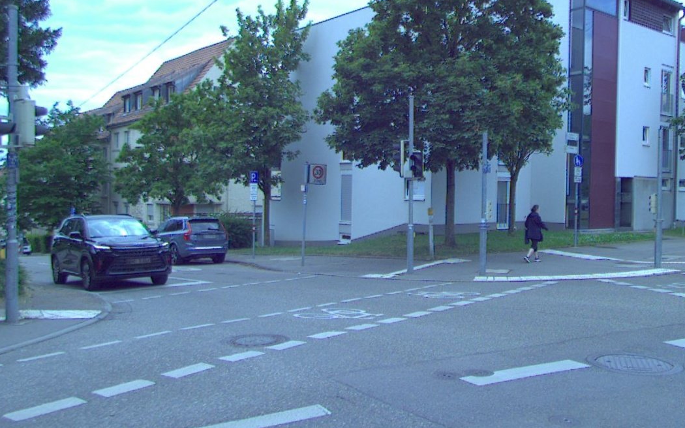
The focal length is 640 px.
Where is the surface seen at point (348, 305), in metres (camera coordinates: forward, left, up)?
(9.73, -0.10, -1.32)

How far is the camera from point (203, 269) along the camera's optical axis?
1773 centimetres

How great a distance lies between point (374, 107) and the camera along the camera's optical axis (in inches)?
810

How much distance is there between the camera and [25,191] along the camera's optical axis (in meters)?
54.2

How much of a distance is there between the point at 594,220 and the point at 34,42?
23386 millimetres

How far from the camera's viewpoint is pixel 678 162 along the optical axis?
3429cm

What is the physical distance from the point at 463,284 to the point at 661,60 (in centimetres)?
2520

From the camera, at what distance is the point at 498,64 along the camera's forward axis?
64.6 feet

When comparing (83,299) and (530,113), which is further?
(530,113)

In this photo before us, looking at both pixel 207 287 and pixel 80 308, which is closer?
pixel 80 308

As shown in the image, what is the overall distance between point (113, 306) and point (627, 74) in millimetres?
26893

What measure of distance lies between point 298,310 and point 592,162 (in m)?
22.5

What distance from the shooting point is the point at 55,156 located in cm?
4904

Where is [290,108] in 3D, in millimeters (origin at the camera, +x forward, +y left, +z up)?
(27918, 2234, 4425)

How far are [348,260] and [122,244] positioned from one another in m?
6.59

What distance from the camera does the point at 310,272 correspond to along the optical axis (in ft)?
52.3

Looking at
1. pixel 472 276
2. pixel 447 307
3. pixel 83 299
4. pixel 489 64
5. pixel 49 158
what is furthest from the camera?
pixel 49 158

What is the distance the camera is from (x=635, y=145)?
99.6 feet

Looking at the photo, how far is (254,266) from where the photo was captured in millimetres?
18523

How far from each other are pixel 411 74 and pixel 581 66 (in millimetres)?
12475

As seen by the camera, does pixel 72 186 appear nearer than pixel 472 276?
No

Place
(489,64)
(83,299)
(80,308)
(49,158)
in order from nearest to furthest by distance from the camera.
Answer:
(80,308) < (83,299) < (489,64) < (49,158)

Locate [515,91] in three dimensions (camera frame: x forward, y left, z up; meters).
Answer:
(18.01, -4.88, 3.34)
